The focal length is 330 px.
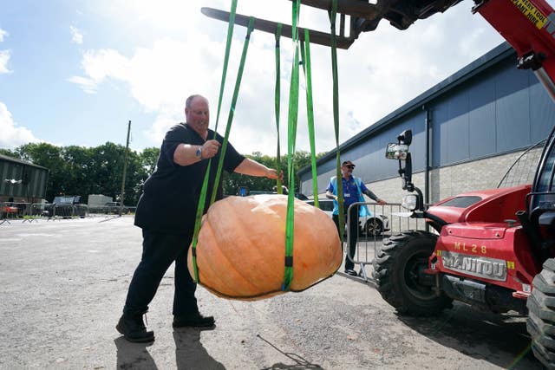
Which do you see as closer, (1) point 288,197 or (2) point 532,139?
(1) point 288,197

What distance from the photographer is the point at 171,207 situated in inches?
106

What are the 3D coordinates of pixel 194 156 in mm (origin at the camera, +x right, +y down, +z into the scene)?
(-552, -191, 2193)

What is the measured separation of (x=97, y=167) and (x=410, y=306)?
7456 centimetres

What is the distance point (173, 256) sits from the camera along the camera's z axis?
2.78 meters

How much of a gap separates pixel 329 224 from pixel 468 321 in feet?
9.27

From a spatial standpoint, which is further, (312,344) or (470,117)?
(470,117)

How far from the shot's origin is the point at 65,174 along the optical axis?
6344 cm

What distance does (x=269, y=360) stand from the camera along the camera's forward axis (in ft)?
7.85

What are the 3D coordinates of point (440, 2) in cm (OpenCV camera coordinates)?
(139, -156, 281)

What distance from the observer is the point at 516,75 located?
9.45 m

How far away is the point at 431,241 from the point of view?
3.64 m

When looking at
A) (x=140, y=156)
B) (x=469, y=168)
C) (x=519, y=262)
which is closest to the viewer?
(x=519, y=262)

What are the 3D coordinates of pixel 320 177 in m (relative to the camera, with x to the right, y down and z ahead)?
(4.12, -0.75, 31.62)

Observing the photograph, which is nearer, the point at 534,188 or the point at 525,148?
the point at 534,188

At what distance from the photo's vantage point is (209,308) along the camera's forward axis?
144 inches

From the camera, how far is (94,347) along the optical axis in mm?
2527

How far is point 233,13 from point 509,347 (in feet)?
10.9

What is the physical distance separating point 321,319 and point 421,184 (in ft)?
40.5

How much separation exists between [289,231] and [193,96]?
6.25 feet

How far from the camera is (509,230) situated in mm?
2555

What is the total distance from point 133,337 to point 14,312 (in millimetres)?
1621

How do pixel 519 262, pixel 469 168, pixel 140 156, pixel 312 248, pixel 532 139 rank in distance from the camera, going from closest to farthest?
1. pixel 312 248
2. pixel 519 262
3. pixel 532 139
4. pixel 469 168
5. pixel 140 156
